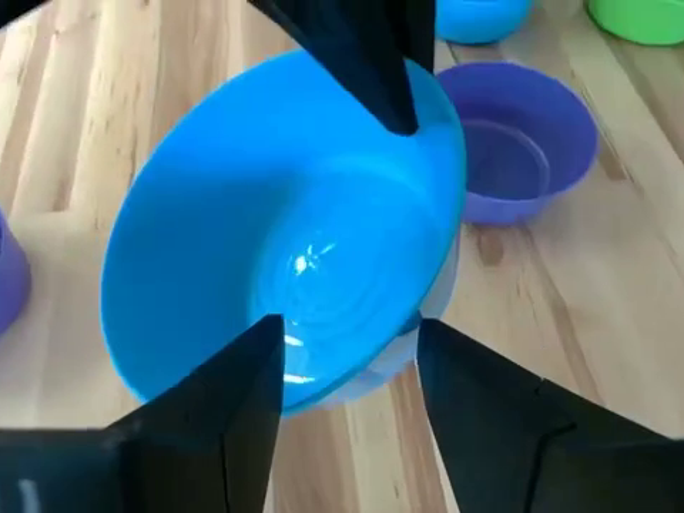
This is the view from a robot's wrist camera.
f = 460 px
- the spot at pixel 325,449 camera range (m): 0.255
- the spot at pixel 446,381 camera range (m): 0.089
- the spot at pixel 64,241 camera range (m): 0.318
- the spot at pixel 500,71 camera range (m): 0.331
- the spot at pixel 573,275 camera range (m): 0.304
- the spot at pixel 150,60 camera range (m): 0.406
